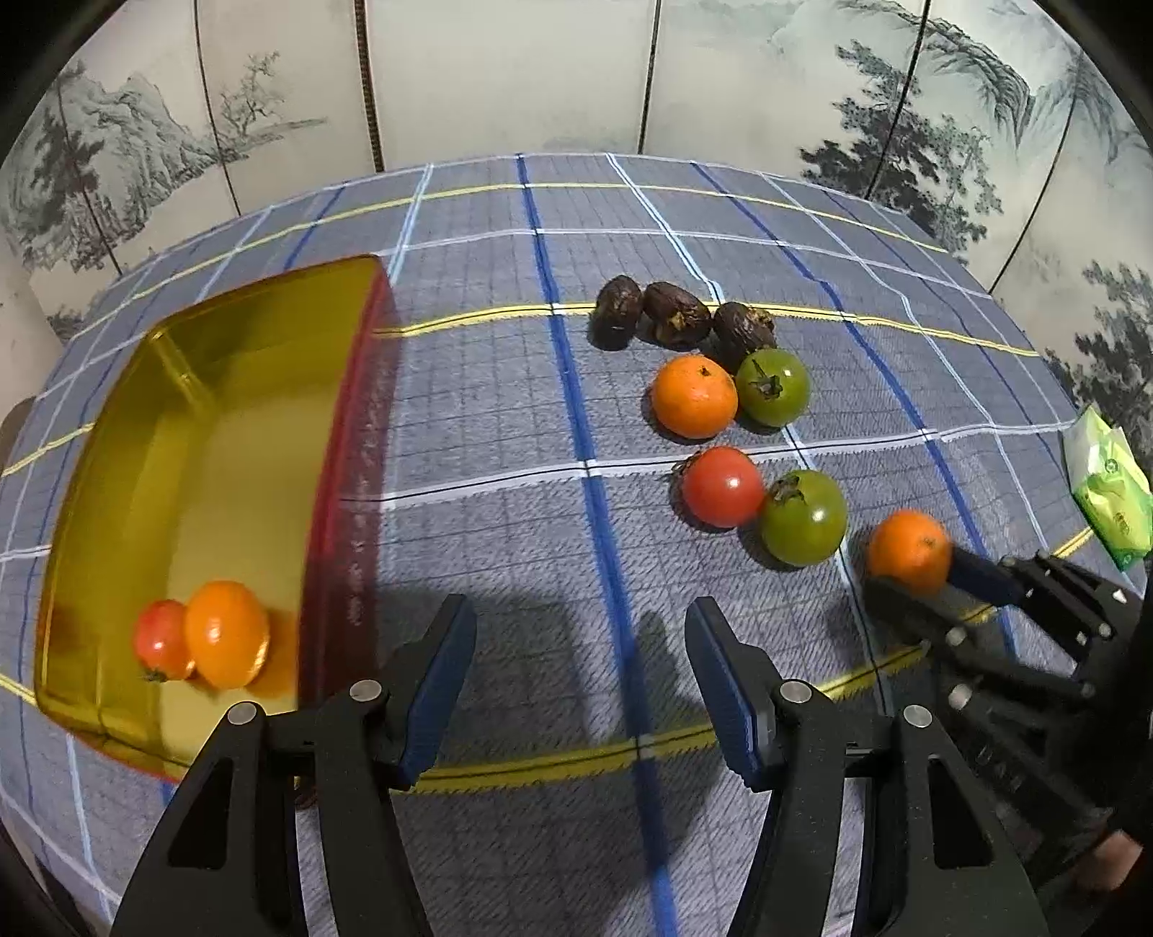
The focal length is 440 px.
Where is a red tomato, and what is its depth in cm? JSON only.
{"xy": [723, 485], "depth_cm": 15.4}
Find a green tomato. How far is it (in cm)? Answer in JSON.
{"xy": [804, 517], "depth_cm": 14.2}
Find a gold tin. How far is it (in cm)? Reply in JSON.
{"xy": [217, 347], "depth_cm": 19.9}
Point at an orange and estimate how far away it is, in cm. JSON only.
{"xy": [225, 635], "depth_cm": 10.7}
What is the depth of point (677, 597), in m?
0.155
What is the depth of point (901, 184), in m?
0.578
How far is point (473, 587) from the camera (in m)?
0.154
